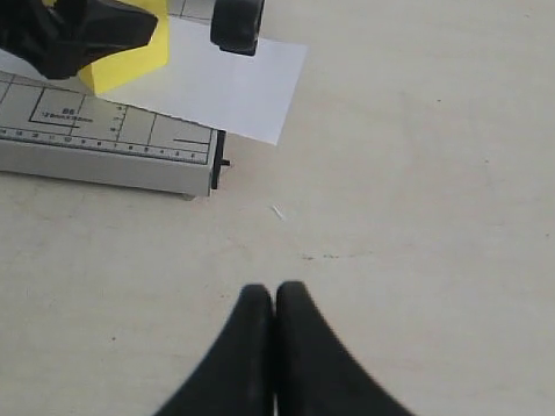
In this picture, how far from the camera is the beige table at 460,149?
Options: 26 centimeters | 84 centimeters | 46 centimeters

46 centimeters

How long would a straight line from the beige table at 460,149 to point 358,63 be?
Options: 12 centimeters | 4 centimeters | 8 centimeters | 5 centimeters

12 centimeters

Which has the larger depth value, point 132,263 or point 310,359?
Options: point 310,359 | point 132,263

point 132,263

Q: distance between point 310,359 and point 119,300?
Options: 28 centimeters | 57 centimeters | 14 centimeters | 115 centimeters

28 centimeters

